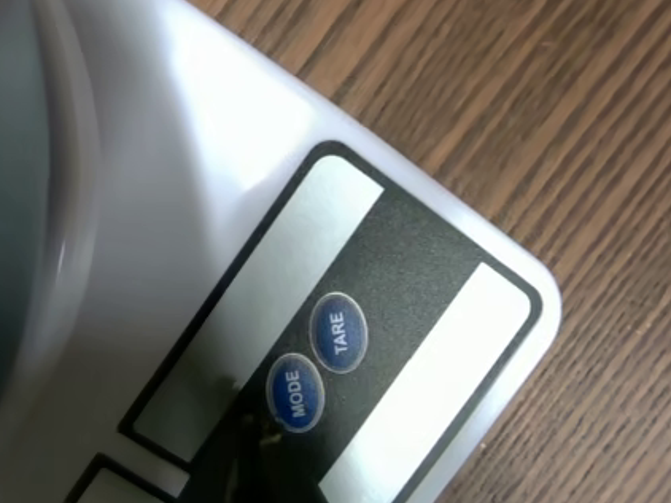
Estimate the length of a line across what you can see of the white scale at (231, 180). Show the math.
Physical size ≈ 9.7 cm
Edge pixels: (46, 263), (538, 358)
Size in pixels = √((538 - 46)² + (358 - 263)²) = 501 px
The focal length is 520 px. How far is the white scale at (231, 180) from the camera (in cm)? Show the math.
Distance from the camera = focal length · physical size / size in pixels = 520 · 9.7 / 501 = 10.1 cm
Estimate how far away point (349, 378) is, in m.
0.100
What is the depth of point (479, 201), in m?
0.115
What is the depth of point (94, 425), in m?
0.099
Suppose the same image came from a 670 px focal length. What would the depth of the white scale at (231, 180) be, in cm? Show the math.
Distance from the camera = focal length · physical size / size in pixels = 670 · 9.7 / 501 = 13.0 cm
